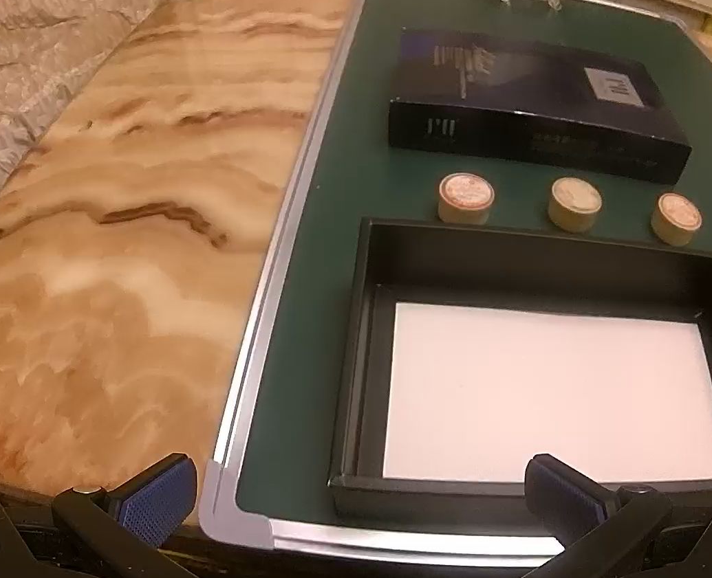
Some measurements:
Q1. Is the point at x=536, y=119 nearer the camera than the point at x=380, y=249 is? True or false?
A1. False

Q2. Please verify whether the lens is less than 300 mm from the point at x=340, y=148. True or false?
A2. False

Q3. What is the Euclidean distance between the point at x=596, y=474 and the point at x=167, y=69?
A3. 672 mm

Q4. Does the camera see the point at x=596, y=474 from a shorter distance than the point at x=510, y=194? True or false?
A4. True

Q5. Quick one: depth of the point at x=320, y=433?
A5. 290 mm

